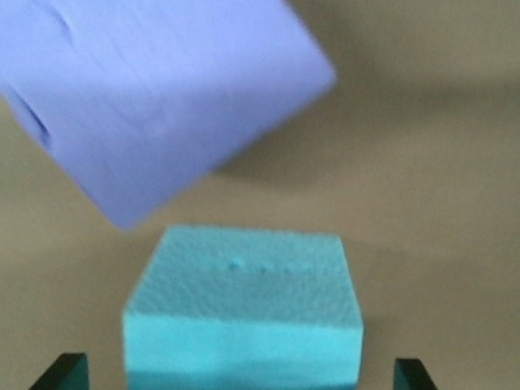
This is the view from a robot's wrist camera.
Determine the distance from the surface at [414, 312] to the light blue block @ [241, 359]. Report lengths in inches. 3.4 inches
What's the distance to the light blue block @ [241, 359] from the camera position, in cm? 12.3 centimeters
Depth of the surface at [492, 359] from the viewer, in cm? 19.2 centimeters
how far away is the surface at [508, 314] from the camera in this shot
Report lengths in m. 0.186 meters
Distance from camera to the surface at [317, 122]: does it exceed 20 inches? nope
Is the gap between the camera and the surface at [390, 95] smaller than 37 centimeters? yep
